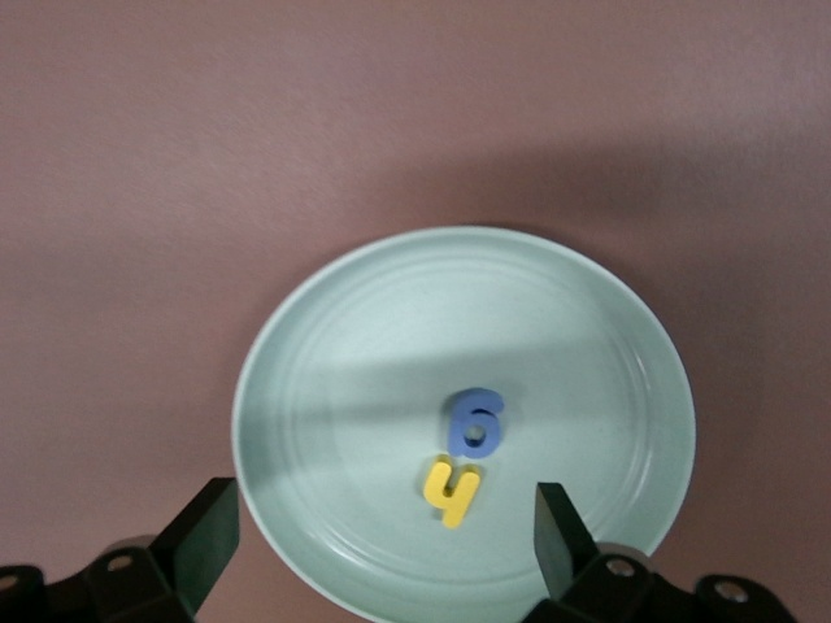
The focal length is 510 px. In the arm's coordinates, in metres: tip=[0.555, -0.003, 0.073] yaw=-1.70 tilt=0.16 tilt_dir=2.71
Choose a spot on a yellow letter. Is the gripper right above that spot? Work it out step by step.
Yellow letter: pixel (455, 500)
Where the gripper would land: (405, 409)
Gap right in the picture: about 0.023 m
Gap up in the picture: about -0.043 m
Picture right, in the arm's axes = (cos(yaw), sin(yaw)) = (cos(-1.70), sin(-1.70)) = (-0.129, -0.992)
Picture up, in the arm's axes = (-sin(yaw), cos(yaw)) = (0.992, -0.129)
Move = gap right * picture right + gap up * picture up = 0.023 * (-0.129, -0.992) + (-0.043) * (0.992, -0.129) = (-0.046, -0.017) m
Target = tip + move = (0.555, -0.003) + (-0.046, -0.017) = (0.509, -0.020) m
Distance to move = sqrt((-0.046)^2 + (-0.017)^2) = 0.049 m
Lined up (within 0.02 m)? 0.049 >= 0.02, so no
